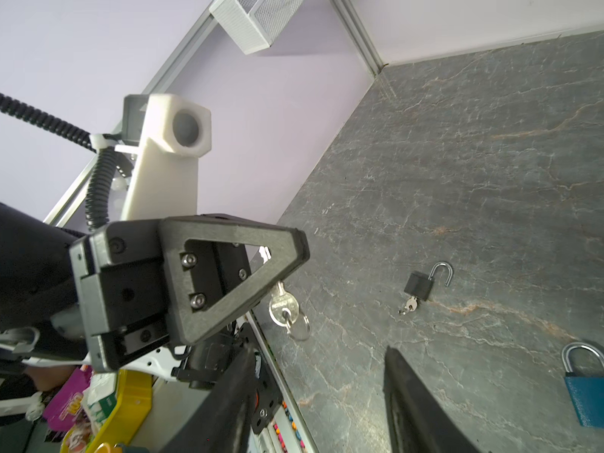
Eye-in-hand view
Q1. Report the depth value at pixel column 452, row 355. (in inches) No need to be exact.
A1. ~12 in

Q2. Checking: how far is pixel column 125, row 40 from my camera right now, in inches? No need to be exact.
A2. ~20 in

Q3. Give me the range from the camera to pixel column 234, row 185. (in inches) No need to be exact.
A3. ~27 in

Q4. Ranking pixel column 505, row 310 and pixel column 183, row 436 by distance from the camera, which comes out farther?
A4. Pixel column 505, row 310

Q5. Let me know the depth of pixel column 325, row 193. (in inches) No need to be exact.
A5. ~24 in

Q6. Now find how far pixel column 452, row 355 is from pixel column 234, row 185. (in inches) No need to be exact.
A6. ~23 in

